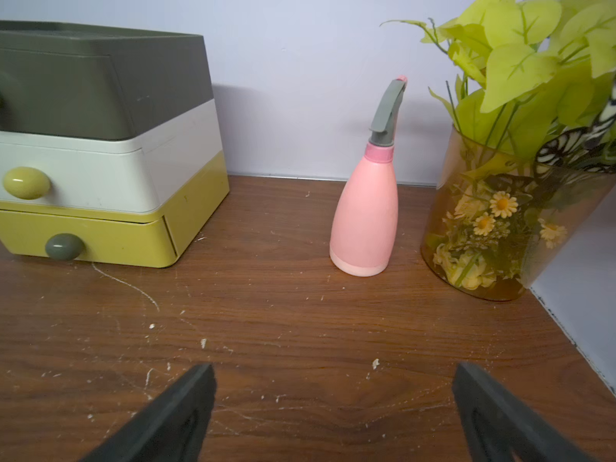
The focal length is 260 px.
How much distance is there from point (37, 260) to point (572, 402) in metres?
0.595

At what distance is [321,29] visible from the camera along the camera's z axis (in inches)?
16.63

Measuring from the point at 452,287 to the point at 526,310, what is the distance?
3.31 inches

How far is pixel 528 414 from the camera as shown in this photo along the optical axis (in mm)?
62

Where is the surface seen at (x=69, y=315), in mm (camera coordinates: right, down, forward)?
(-246, 82, 285)

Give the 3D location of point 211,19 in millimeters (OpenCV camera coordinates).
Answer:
(-151, -313, 422)

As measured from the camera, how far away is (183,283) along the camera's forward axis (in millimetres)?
320

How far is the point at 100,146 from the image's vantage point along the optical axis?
0.248 metres

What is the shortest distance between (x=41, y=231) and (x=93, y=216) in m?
0.069

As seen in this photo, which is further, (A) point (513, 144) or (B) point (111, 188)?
(B) point (111, 188)

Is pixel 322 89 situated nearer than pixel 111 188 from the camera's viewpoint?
No

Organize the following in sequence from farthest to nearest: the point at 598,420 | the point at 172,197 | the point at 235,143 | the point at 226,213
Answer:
the point at 235,143, the point at 226,213, the point at 172,197, the point at 598,420

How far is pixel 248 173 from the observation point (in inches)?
21.79

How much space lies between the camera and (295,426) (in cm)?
20.4

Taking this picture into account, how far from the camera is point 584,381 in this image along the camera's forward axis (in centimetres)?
22.8

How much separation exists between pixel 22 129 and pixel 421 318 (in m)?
0.422

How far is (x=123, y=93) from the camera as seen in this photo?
238 mm
